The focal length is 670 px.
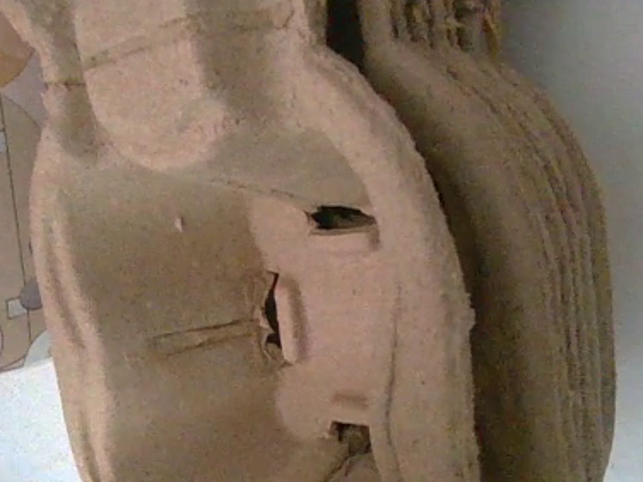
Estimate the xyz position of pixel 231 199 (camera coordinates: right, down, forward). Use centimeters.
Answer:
(-1.9, -0.9, 14.8)

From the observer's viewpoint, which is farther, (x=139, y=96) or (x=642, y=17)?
(x=642, y=17)

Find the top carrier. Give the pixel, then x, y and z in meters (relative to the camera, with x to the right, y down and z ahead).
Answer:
[250,262], at (-0.016, 0.005, 0.155)

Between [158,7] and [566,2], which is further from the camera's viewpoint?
[566,2]

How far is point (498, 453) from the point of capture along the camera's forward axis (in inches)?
3.60

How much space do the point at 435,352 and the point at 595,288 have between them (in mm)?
40

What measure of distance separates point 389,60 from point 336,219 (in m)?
0.051

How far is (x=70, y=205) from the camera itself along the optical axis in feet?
0.445

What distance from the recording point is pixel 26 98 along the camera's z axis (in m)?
0.156

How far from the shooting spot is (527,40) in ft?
0.501

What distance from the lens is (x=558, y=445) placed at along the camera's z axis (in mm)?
87

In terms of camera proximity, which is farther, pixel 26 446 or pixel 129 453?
pixel 26 446

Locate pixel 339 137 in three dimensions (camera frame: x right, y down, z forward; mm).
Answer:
(2, -13, 84)

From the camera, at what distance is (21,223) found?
15.9 cm

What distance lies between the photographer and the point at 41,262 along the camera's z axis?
0.141 metres

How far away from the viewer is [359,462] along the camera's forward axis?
0.135m

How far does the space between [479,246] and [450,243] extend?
1.3cm
